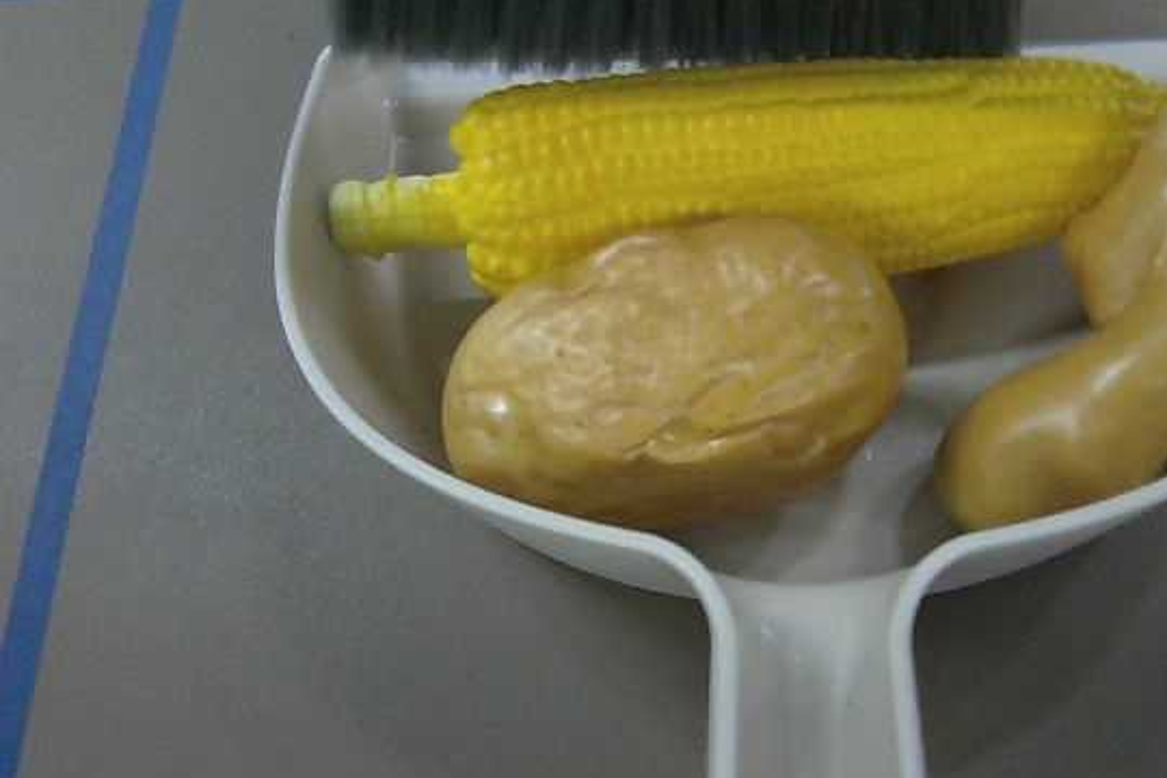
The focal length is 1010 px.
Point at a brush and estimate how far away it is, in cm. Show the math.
Pixel: (550, 14)
Edges: (331, 14), (1018, 14)
Span in the image = 1018 - 331 = 687 px
True span ≈ 14.7 cm
Distance from the camera = focal length · true span / span in the image = 1010 · 14.7 / 687 = 21.6 cm
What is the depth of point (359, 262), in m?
0.238
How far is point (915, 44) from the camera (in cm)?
21.4
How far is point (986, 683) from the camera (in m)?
0.214
